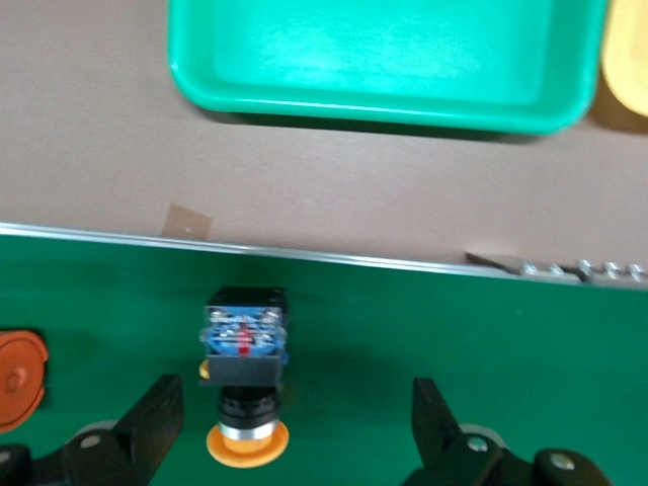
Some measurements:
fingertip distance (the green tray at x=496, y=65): 0.23 m
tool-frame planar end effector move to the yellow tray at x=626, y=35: Right 0.18 m and up 0.17 m
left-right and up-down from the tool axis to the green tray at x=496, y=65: Right 0.12 m and up 0.16 m
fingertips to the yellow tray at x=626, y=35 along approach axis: 0.08 m
